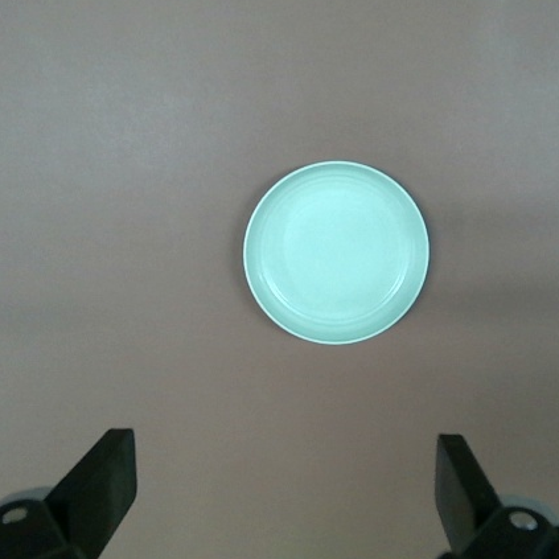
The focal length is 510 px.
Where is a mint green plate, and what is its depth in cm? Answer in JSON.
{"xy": [336, 241], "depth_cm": 57.0}
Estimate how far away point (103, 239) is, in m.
0.566
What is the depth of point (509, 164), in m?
0.562
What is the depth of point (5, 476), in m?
0.616
